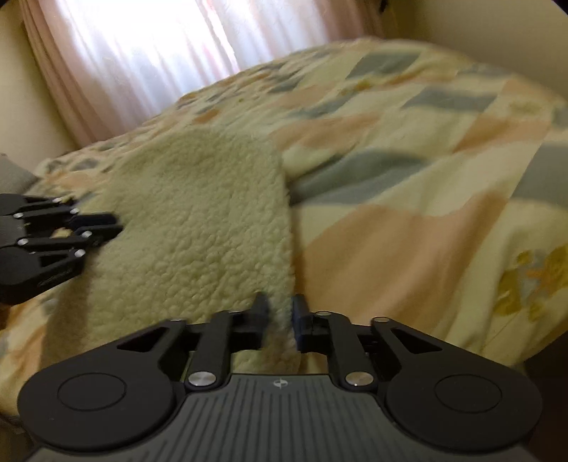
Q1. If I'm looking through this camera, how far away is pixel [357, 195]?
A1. Roughly 234 millimeters from the viewpoint.

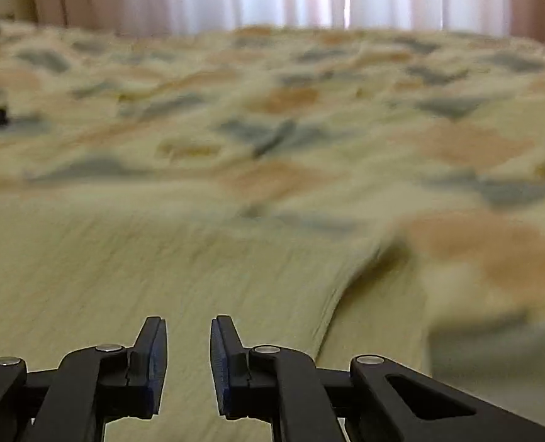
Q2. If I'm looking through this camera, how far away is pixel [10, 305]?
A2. Roughly 254 millimeters from the viewpoint.

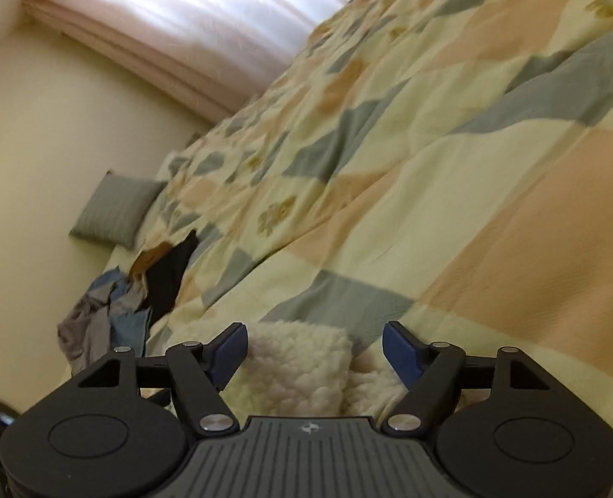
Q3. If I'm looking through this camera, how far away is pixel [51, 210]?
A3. Roughly 1271 millimeters from the viewpoint.

